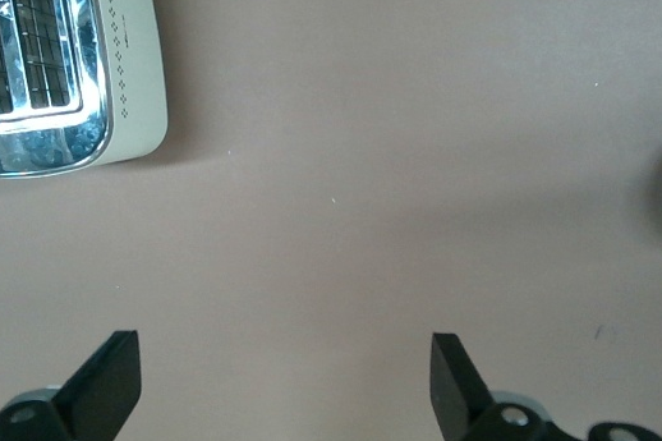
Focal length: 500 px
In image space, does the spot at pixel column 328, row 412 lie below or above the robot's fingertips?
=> Below
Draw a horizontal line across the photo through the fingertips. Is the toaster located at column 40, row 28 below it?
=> No
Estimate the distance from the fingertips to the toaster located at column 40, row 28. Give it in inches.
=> Around 16.9 inches
